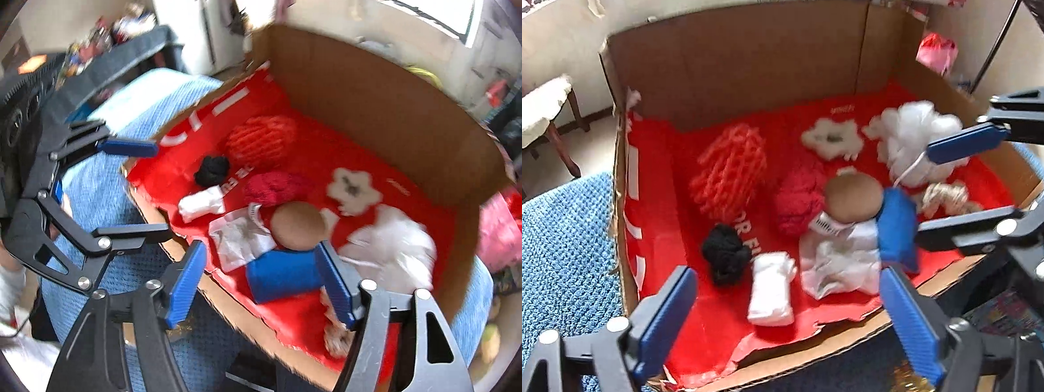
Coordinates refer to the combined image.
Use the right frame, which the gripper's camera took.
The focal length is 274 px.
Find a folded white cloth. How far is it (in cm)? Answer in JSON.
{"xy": [771, 288], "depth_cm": 16.0}
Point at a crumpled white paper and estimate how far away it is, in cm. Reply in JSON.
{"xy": [841, 257], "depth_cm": 18.2}
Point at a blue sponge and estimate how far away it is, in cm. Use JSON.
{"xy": [896, 230], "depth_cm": 19.3}
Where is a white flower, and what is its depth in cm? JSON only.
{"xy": [832, 139], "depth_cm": 26.6}
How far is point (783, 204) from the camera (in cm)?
19.3
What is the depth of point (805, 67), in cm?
27.9
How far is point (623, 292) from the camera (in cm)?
11.4
